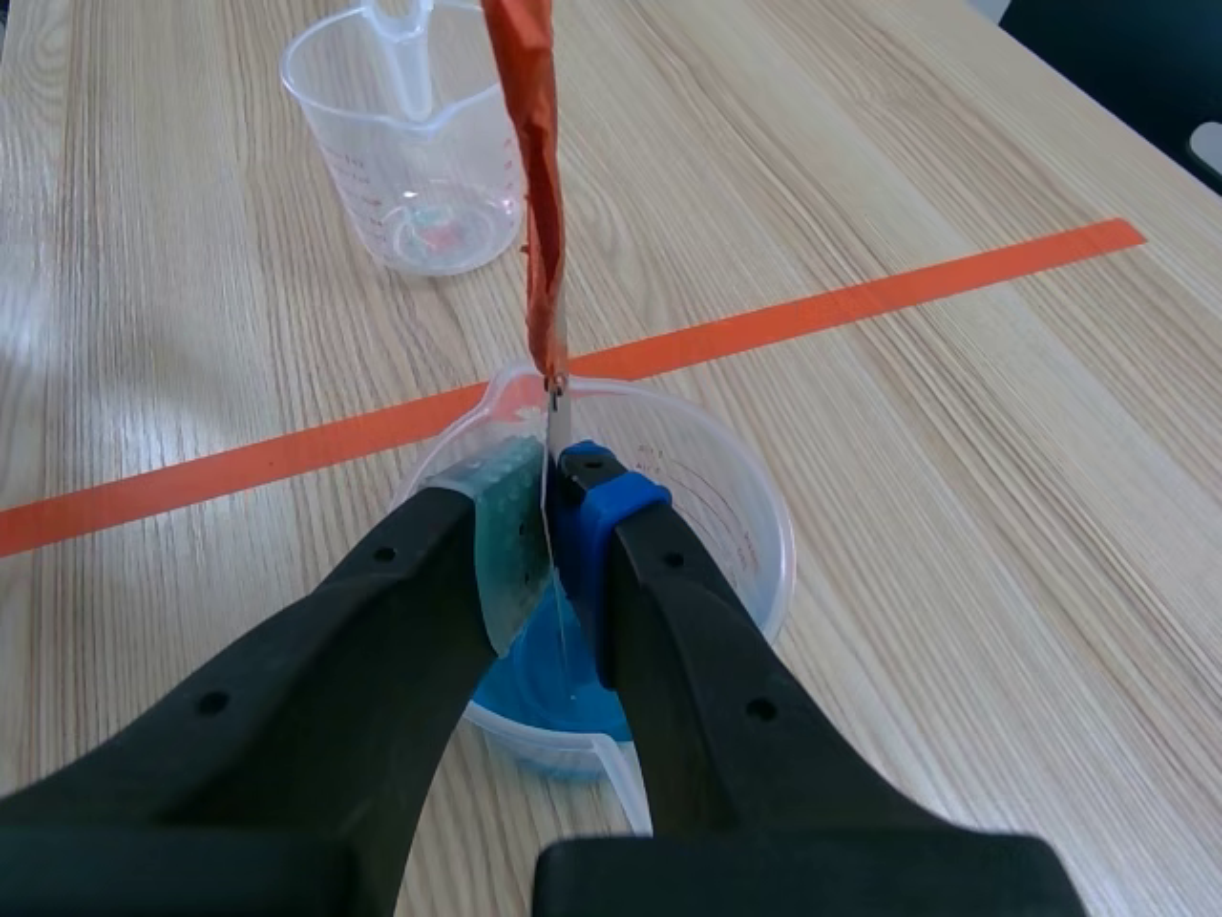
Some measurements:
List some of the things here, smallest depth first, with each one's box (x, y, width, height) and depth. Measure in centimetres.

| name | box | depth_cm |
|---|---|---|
| clear plastic measuring cup | [393, 363, 401, 468] | 28.1 |
| clear plastic measuring cup | [281, 0, 240, 275] | 30.9 |

